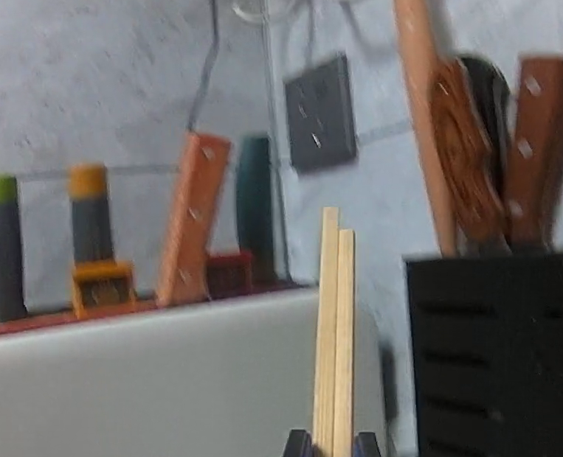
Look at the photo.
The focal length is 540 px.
Looking at this photo, what's the depth of the surface at [85, 277]?
[1] 80.1 centimeters [2] 52.3 centimeters [3] 34.2 centimeters [4] 122.6 centimeters
[3]

In this image, is the surface at [206, 23] over 90 centimeters away from the camera?
[1] Yes [2] No
[2]

What is the depth value of the surface at [112, 304]?
[1] 51.6 centimeters [2] 34.8 centimeters [3] 23.4 centimeters
[2]

Along the viewing direction, how far away is the surface at [480, 53]?
[1] 265.0 centimeters [2] 67.0 centimeters [3] 133.3 centimeters [4] 33.7 centimeters
[4]

I want to know how far the surface at [400, 407] is from the camera.
[1] 15.0 centimeters [2] 41.5 centimeters [3] 25.0 centimeters
[2]

camera to the surface at [309, 132] longer than camera to the surface at [537, 63]?
[1] No [2] Yes
[2]

What is the distance between the surface at [537, 63] and the surface at [206, 23], measured point to point?
[1] 52.1 centimeters [2] 79.5 centimeters [3] 34.1 centimeters [4] 121.4 centimeters
[3]

